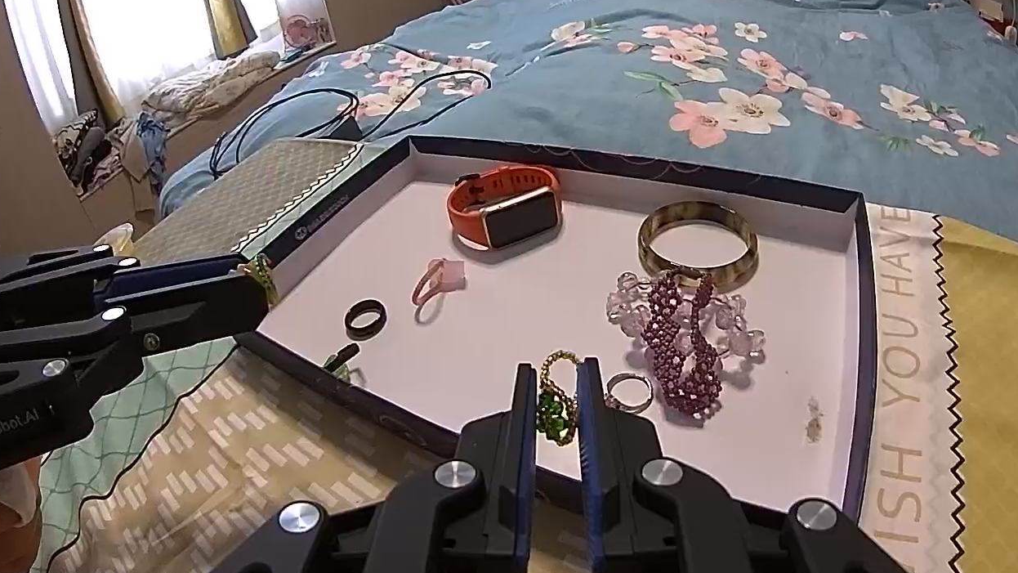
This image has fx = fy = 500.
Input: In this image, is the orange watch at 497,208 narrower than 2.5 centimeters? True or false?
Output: False.
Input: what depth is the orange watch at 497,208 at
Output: 26.3 centimeters.
